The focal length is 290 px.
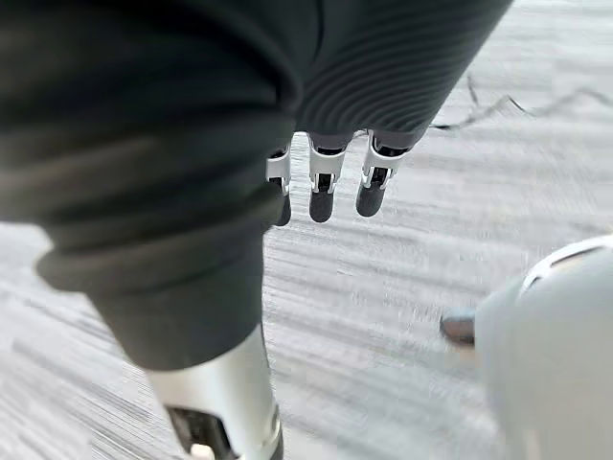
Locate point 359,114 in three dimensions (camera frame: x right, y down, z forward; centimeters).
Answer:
(1.8, -3.8, 8.5)

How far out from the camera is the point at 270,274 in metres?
0.630

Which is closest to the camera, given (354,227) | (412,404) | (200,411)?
(200,411)

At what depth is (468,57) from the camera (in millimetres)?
71

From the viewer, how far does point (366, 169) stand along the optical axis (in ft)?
0.518

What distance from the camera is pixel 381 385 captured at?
1.665 ft

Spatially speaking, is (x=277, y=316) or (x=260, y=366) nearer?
(x=260, y=366)

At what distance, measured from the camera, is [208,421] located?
0.064m

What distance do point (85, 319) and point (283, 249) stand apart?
60.9cm

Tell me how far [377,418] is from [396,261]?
0.907 feet

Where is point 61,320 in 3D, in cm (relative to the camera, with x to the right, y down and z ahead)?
(-68.0, 22.0, 81.9)

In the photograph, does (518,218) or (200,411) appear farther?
(518,218)

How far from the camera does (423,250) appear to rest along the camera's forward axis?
0.541m

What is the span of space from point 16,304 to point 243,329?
4.013 ft

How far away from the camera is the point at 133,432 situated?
0.665 metres

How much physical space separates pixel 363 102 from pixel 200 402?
0.085 metres

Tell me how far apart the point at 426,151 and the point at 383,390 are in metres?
0.466

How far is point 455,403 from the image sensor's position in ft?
1.529

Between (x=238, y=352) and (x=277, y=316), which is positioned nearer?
(x=238, y=352)

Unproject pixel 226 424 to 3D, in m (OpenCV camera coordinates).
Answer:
(-0.017, 0.041, 0.066)

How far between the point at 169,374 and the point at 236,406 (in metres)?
0.018

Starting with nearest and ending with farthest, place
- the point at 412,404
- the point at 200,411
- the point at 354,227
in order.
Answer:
1. the point at 200,411
2. the point at 412,404
3. the point at 354,227

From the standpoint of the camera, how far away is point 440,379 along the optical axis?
482 millimetres
